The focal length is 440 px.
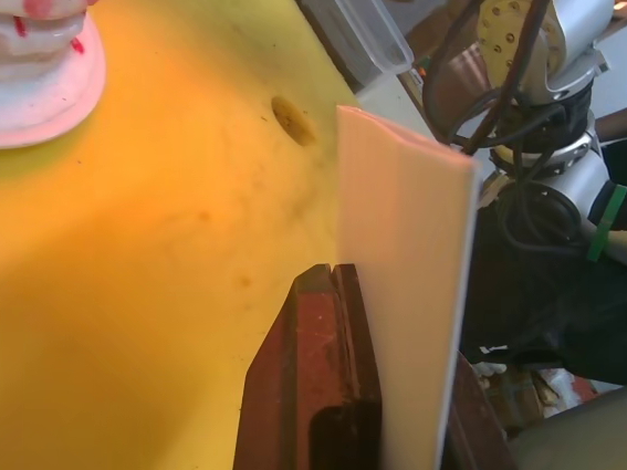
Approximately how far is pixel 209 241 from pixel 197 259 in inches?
0.50

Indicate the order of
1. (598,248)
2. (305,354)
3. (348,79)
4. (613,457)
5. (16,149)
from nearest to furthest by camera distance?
(305,354) < (16,149) < (613,457) < (598,248) < (348,79)

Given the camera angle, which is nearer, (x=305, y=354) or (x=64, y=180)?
(x=305, y=354)

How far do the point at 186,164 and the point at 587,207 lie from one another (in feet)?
0.925

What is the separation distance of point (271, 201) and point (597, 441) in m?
0.206

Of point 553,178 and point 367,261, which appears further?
point 553,178

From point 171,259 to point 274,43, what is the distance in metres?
0.229

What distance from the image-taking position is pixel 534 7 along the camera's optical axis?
0.153 metres

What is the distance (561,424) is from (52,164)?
0.909 feet

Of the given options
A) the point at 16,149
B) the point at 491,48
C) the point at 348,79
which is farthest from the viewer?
the point at 348,79

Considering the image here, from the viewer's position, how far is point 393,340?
0.194 feet

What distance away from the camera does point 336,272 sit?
0.081 m

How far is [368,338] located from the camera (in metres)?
0.066

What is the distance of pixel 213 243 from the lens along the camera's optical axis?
20.3 centimetres

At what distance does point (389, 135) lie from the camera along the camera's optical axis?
2.48 inches

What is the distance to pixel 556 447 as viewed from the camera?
0.223m

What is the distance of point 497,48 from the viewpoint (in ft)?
0.840

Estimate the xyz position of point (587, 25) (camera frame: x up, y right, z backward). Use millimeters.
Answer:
(111, 146, -234)

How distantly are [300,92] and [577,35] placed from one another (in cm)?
18.3

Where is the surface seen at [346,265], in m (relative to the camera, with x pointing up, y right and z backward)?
(-0.006, 0.006, -0.080)

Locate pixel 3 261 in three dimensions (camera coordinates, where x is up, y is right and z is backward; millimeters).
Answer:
(-8, -96, -132)

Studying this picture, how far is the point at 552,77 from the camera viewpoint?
253mm
